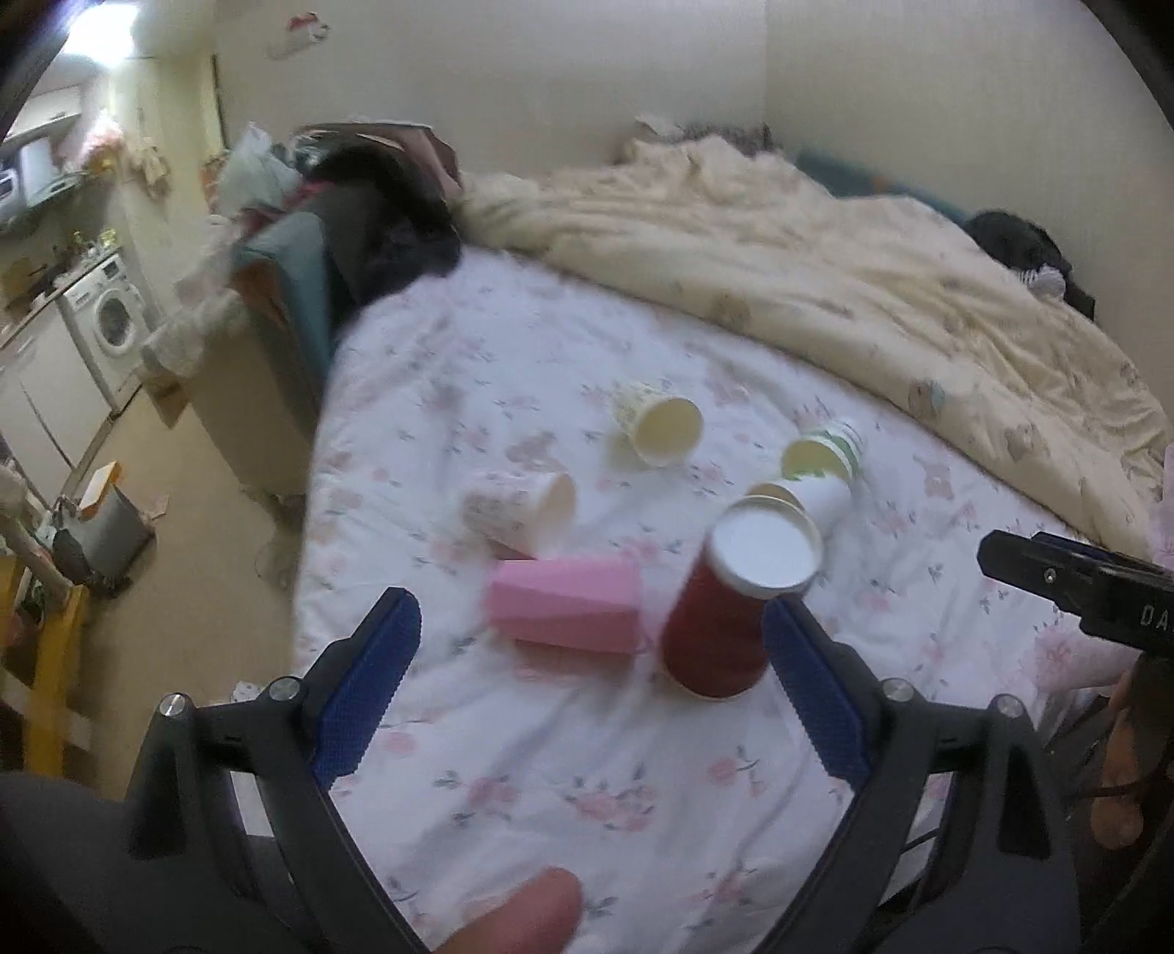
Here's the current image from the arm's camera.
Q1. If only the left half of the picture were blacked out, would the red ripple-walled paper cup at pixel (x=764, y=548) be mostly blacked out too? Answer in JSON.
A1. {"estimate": "no"}

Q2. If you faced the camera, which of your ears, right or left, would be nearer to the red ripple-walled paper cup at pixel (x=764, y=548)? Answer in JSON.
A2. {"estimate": "left"}

